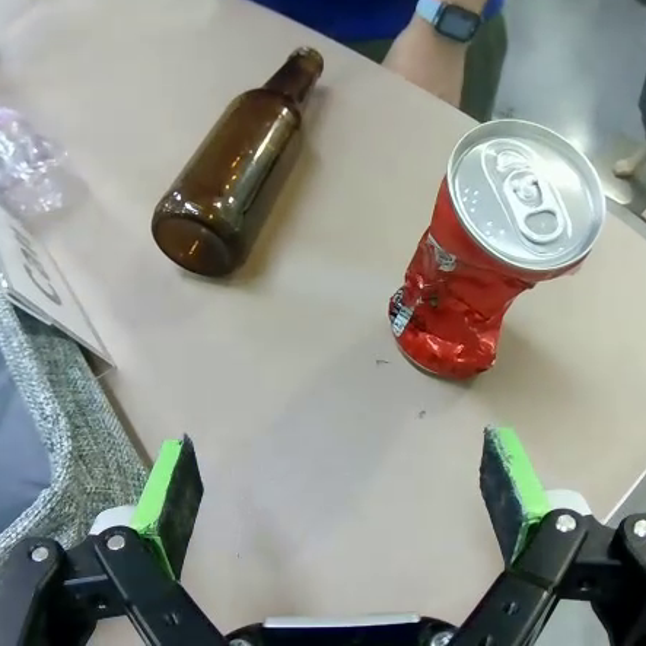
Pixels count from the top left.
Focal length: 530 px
Q1. the brown bottle how wide
Measure in inches. Leave out the unit.
A1. 1.9

Q2. What's nearer the camera in this picture, the grey basket @ 98,471 or the brown bottle?
A2. grey basket

Q3. How far back from the lens is the crushed red can? Measure in inches. Leave out the unit.
A3. 5.7

